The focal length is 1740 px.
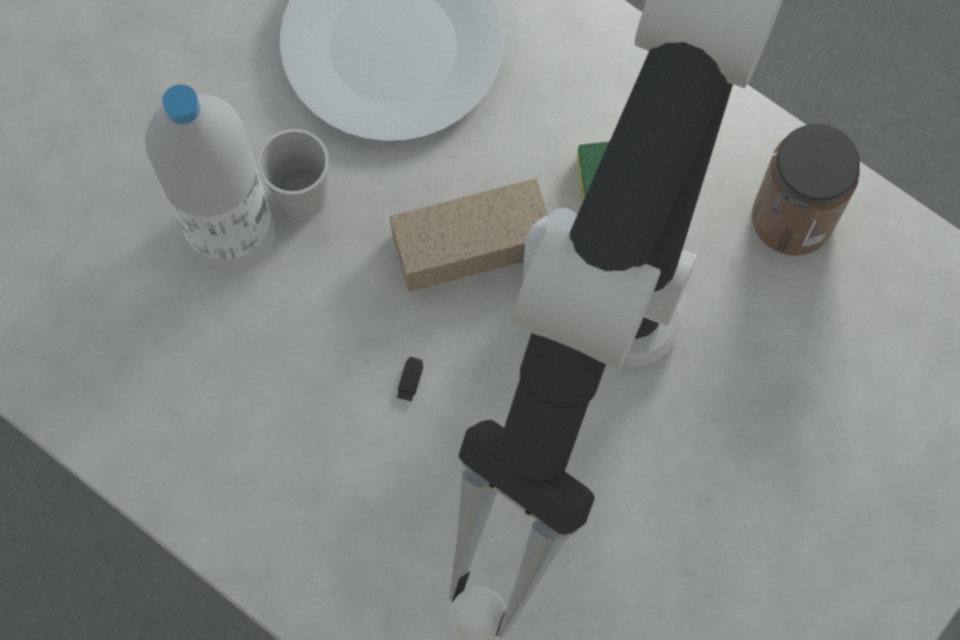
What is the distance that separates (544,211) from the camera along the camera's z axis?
171.1 centimetres

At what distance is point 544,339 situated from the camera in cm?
114.1

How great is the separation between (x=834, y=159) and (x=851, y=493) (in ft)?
1.056

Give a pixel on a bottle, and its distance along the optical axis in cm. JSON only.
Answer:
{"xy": [210, 179], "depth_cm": 152.6}

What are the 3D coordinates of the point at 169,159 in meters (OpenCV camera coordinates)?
(-0.269, -0.139, 1.513)

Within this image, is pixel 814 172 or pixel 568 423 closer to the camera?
pixel 568 423

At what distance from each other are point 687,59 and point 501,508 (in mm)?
682

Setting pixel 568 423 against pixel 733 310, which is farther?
pixel 733 310

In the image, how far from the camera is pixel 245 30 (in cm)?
183.1

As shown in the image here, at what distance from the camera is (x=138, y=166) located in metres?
1.784

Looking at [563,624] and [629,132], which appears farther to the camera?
[563,624]

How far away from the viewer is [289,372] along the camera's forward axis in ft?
5.628

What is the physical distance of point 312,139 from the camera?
1.696 metres

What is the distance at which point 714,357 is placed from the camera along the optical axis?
5.638 feet

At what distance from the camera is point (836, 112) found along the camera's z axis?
101.11 inches

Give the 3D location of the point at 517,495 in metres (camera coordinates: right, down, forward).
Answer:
(0.026, 0.122, 1.215)

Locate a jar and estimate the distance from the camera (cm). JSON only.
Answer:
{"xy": [806, 189], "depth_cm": 161.4}

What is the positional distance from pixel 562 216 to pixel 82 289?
510 millimetres

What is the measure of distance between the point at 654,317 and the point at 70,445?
58.1 centimetres
